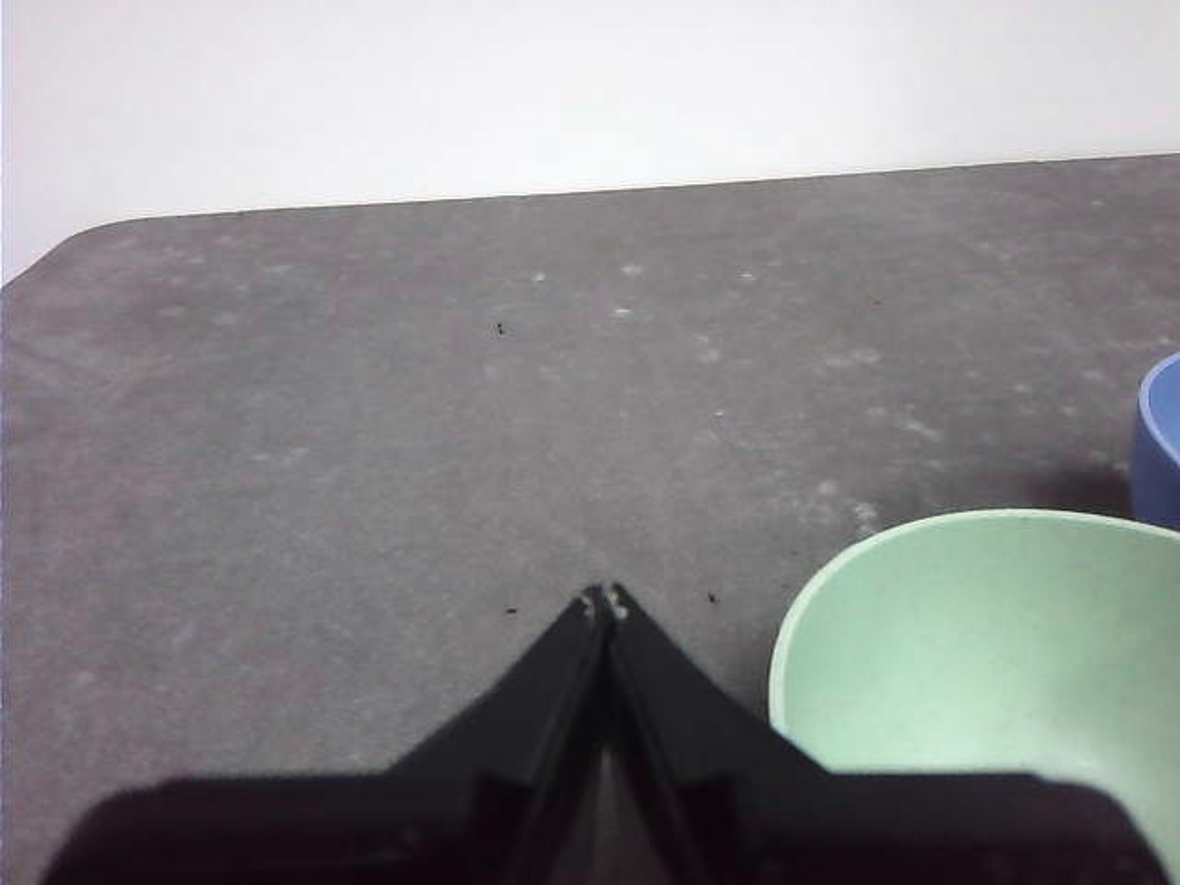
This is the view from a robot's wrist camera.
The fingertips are 123 mm off the table.
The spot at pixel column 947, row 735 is 20 mm above the table.
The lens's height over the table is 216 mm.
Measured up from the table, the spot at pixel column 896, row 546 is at 73 mm.
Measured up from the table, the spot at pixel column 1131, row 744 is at 24 mm.
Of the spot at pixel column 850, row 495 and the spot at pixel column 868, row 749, the spot at pixel column 868, row 749 is higher.
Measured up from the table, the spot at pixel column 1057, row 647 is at 41 mm.
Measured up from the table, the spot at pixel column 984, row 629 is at 45 mm.
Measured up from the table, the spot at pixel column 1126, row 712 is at 30 mm.
